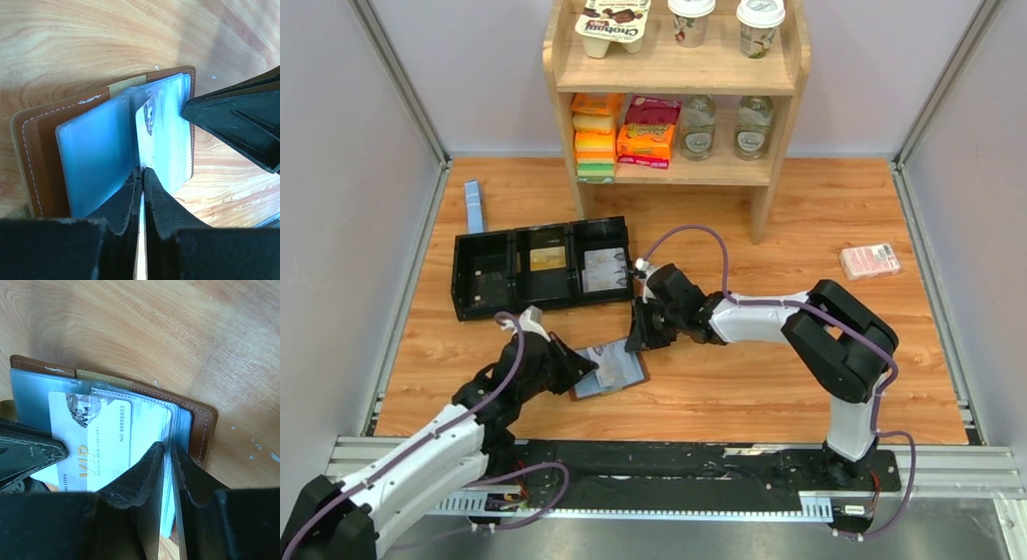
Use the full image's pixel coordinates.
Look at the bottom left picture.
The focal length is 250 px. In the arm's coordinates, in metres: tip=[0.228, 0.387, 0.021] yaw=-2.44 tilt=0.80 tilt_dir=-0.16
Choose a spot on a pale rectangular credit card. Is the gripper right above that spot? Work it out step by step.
Pale rectangular credit card: pixel (101, 437)
Spot straight below the gripper: (172, 442)
Offset right in the picture ≈ -0.044 m
Offset up in the picture ≈ 0.001 m
Picture right, in the arm's axes = (cos(yaw), sin(yaw)) = (cos(-2.44), sin(-2.44)) = (-0.764, -0.645)
Picture up, in the arm's axes = (-sin(yaw), cos(yaw)) = (0.645, -0.764)
Move = offset right · picture right + offset up · picture up = -0.044 · (-0.764, -0.645) + 0.001 · (0.645, -0.764) = (0.034, 0.028) m
New position = tip + move = (0.228, 0.387) + (0.034, 0.028) = (0.262, 0.415) m
Length of the move = √(0.034² + 0.028²) = 0.044 m
Lined up (within 0.02 m)? 0.044 ≥ 0.02, so no
